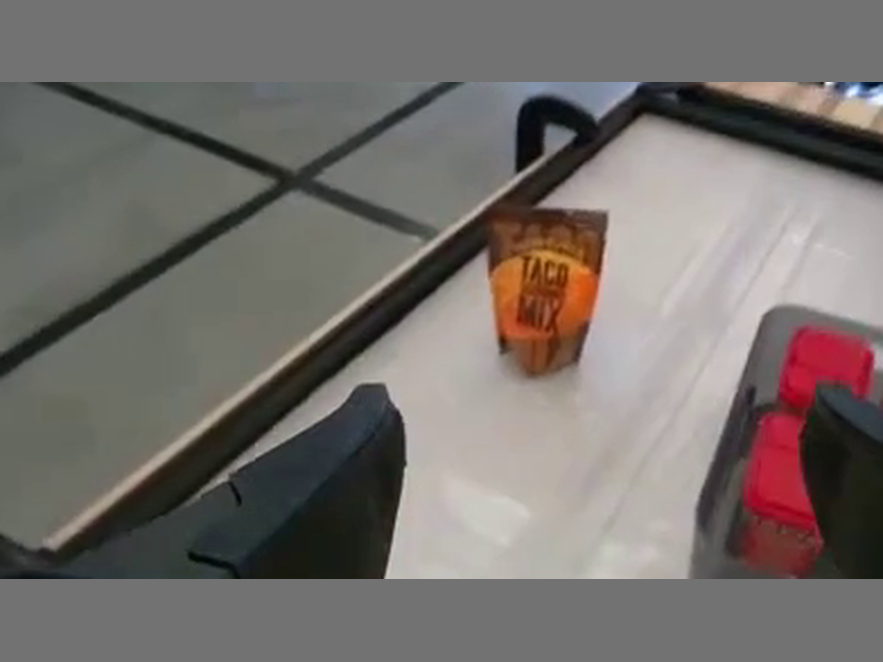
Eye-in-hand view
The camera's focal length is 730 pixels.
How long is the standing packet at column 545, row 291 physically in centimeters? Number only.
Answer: 12.5
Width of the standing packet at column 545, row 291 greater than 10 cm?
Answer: no
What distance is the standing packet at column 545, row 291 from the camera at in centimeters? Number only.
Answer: 51.4
